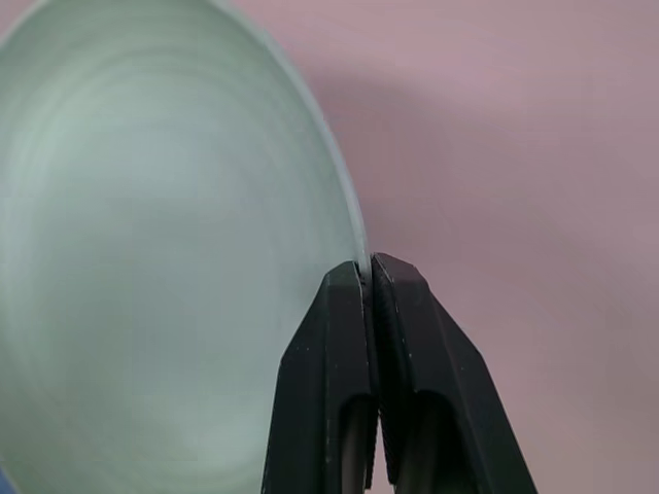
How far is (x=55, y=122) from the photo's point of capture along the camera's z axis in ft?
0.51

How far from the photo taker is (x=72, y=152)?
15.6cm

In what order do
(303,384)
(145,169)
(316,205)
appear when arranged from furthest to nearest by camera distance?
(145,169), (316,205), (303,384)

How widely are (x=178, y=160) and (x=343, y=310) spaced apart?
0.09 m

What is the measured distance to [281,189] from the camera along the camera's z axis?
0.12 meters

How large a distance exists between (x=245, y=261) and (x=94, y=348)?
85 mm

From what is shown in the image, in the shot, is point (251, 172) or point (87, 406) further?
point (87, 406)

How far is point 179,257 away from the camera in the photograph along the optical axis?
0.436 feet

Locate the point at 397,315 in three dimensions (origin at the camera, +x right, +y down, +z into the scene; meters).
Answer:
(0.013, 0.012, 0.072)

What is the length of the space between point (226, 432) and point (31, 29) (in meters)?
0.15

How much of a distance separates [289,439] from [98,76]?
14.6 centimetres

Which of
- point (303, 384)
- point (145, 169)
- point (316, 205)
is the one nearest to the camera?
point (303, 384)

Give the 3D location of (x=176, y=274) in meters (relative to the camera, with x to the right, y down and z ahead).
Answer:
(-0.050, 0.009, 0.134)

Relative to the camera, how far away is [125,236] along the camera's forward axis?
0.14m

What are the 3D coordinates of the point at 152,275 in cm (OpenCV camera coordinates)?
(-6.0, 1.0, 14.0)

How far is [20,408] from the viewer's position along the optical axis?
0.16m

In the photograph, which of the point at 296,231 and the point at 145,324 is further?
the point at 145,324

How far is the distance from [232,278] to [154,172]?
47 millimetres

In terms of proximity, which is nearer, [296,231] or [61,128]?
[296,231]

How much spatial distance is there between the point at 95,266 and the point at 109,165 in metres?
0.04

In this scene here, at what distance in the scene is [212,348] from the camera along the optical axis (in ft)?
0.44

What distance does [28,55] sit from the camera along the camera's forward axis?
0.469 feet

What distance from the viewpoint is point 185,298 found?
0.441 ft
